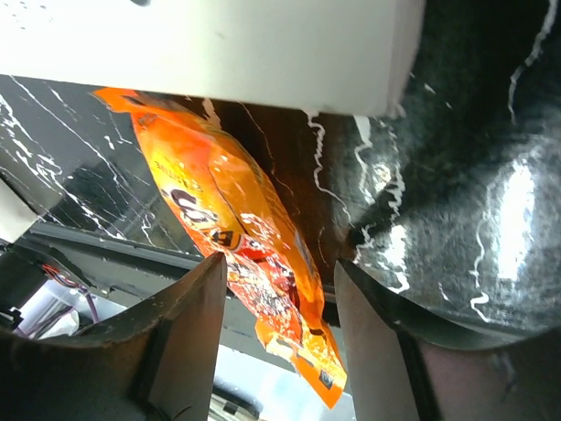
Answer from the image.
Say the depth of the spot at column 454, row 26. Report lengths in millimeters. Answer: Approximately 73 mm.
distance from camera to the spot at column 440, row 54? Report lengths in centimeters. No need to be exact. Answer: Somewhere near 8 cm.
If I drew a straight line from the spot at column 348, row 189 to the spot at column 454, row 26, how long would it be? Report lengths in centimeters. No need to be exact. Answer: Just about 6 cm.
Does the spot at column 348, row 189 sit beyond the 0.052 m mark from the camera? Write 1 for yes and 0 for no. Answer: 1
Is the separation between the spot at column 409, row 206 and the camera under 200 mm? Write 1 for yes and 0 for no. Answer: 1
